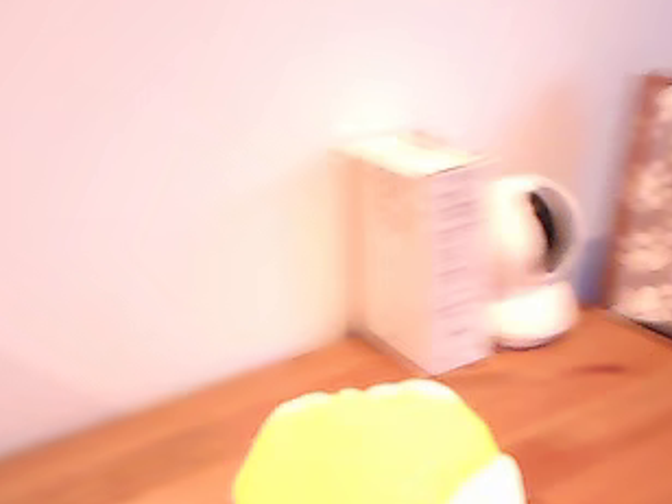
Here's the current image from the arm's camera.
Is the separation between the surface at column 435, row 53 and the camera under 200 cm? Yep
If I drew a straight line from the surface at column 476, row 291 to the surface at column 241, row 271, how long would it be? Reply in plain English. About 15.7 cm apart.
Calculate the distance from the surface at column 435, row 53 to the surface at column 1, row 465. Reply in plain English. About 38.9 cm apart.
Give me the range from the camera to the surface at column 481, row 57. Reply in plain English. Depth: 70.0 cm.
